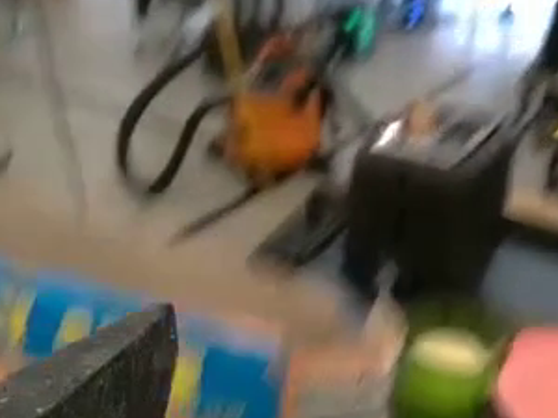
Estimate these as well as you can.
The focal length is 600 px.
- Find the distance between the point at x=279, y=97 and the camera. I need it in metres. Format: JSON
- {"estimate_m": 2.76}
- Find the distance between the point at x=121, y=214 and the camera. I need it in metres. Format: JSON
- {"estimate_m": 2.53}
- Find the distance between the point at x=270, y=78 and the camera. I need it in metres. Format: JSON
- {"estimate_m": 2.82}
